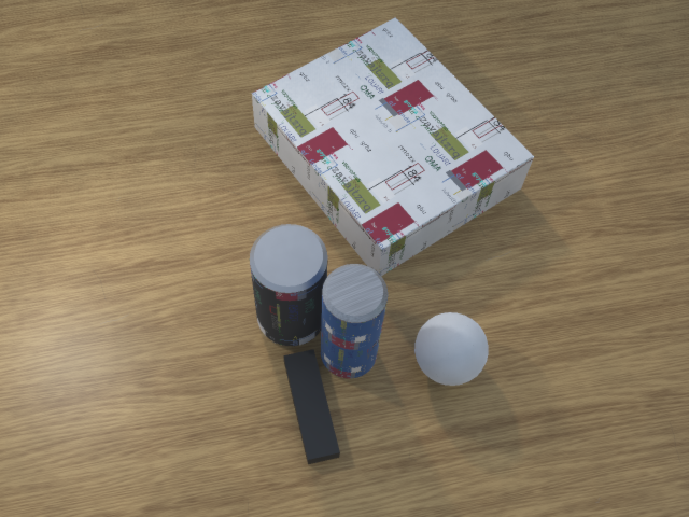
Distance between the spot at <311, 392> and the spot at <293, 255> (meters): 0.135
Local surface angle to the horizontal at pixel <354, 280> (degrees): 0
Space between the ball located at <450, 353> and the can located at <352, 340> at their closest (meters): 0.033
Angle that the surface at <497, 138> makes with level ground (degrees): 0
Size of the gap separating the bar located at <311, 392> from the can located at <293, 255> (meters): 0.011
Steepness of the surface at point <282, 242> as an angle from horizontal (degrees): 0
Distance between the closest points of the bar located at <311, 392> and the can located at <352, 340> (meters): 0.006
